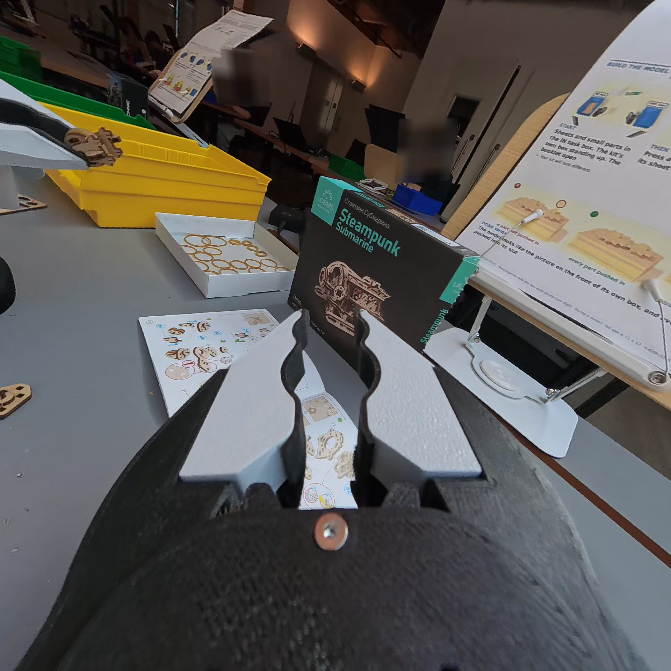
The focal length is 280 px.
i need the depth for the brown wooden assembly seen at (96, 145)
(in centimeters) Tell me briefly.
16.9 cm from the camera.
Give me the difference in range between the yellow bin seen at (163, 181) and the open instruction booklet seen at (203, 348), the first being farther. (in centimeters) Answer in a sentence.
The gap is 13.6 cm.
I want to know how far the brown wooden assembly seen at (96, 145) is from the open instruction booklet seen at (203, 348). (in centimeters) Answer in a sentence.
It's about 16.6 cm.
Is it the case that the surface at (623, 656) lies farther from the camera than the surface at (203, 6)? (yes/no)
No.
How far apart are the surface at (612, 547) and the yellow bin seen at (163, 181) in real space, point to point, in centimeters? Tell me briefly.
~67.9 cm
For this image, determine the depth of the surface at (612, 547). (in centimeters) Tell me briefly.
Looks like 26.3 cm.
